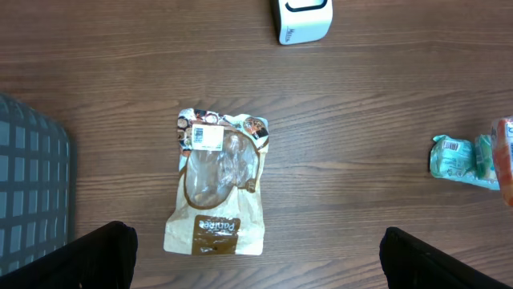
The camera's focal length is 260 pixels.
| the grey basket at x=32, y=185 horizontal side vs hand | left |
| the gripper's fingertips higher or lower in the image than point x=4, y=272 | higher |
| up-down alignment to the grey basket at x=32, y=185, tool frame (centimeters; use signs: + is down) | 10.3 |
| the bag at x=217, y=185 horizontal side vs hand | left |
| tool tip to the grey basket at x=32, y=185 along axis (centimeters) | 18.0 |
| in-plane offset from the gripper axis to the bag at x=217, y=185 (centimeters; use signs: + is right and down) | -6.6, 17.1 |
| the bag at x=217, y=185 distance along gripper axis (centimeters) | 27.9 |
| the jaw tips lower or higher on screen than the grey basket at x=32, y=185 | lower |
